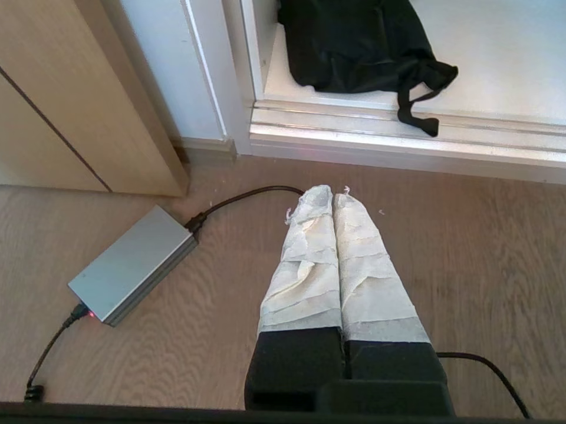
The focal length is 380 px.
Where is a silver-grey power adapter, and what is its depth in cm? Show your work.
Pixel: (119, 277)
Opposite edges: (88, 307), (176, 221)
Apparent size = sqrt((176 - 88)**2 + (307 - 221)**2) = 123 px
Actual size ~ 21.6 cm
Depth = focal length * actual size / apparent size = 380 * 21.6 / 123 = 66.7 cm
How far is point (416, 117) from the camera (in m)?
0.804
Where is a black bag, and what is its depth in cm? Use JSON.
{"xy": [358, 46], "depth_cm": 81.3}
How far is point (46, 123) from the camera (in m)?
0.594
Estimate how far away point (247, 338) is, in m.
0.699
